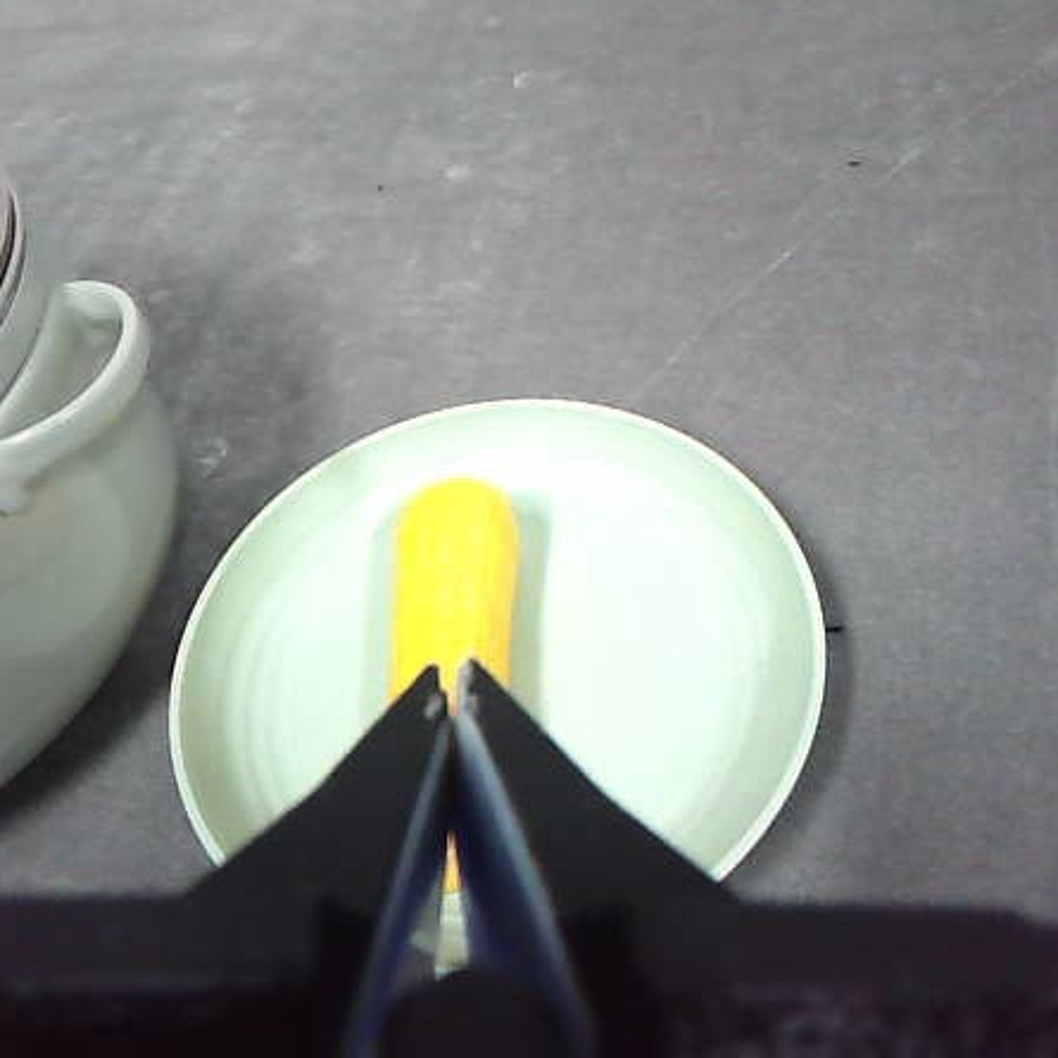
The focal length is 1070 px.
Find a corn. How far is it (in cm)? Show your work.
Pixel: (457, 562)
Opposite edges: (393, 585), (516, 590)
Apparent size = √((516 − 393)² + (590 − 585)²) = 123 px
Physical size ≈ 4.0 cm
Distance from the camera = focal length × physical size / apparent size = 1070 × 4.0 / 123 = 34.8 cm
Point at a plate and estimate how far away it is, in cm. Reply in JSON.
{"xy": [674, 607], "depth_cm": 34.8}
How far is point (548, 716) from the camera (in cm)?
33.3
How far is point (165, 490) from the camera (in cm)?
37.3
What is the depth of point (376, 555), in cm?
38.6
